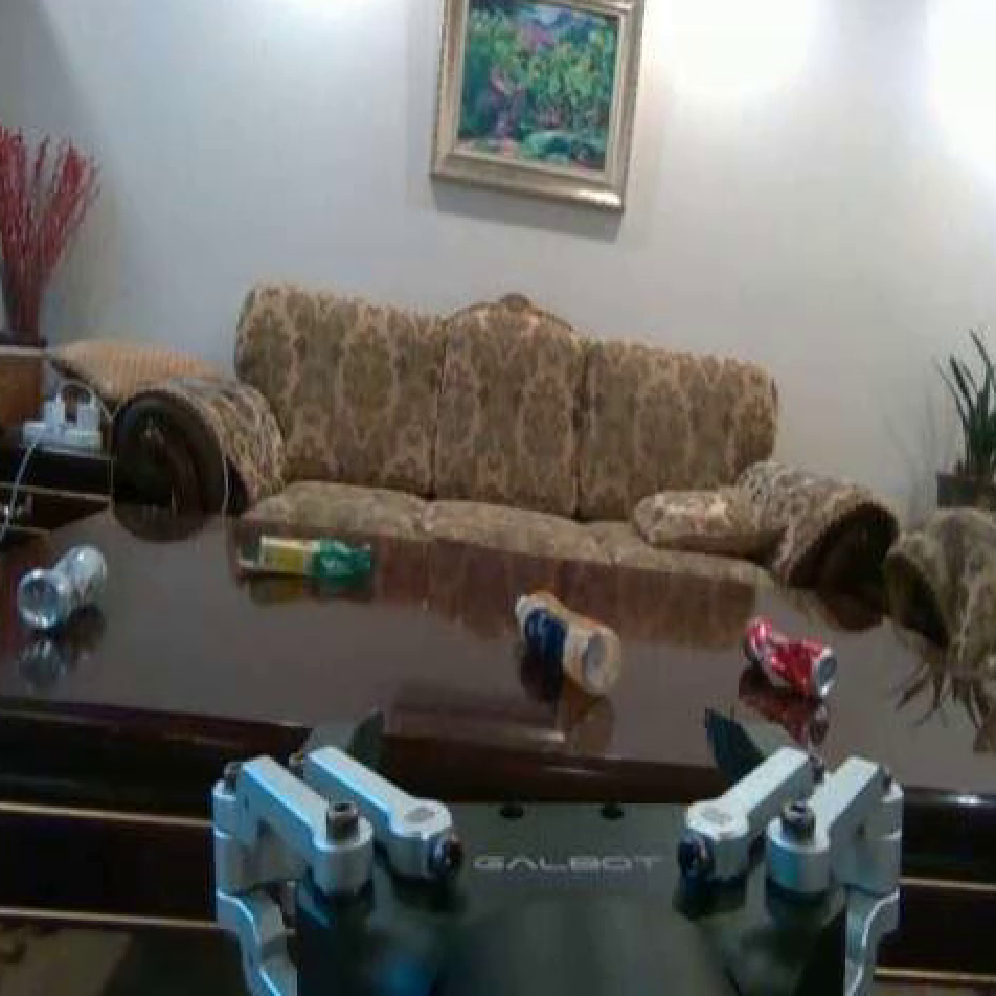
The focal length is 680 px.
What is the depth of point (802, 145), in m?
2.844
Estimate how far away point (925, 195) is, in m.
2.908
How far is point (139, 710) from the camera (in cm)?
70.6
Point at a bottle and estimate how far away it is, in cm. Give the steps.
Pixel: (572, 641)
Opposite edges: (551, 665), (582, 618)
Apparent size = sqrt((582 - 551)^2 + (665 - 618)^2) = 56 px
Actual size ≈ 7.9 cm
Distance = focal length * actual size / apparent size = 680 * 7.9 / 56 = 95.9 cm
